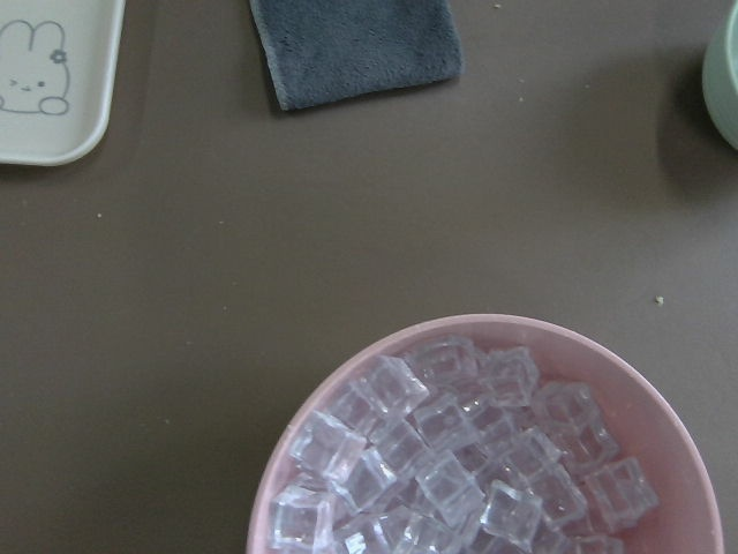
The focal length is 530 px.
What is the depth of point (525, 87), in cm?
35.3
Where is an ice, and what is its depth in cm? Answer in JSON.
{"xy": [326, 449], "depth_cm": 23.3}
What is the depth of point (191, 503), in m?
0.31
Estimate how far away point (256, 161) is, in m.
0.34
